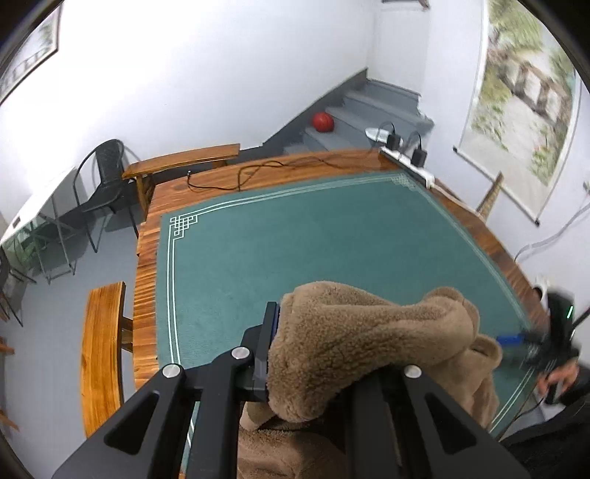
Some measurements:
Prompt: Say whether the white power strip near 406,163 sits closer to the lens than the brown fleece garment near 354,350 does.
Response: No.

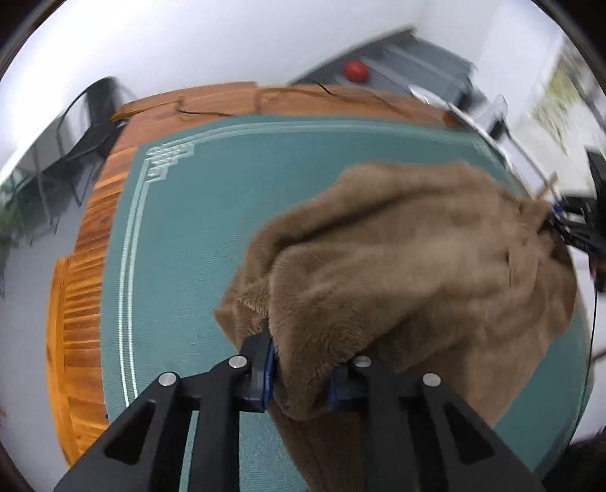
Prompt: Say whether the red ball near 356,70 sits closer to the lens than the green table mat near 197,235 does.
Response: No.

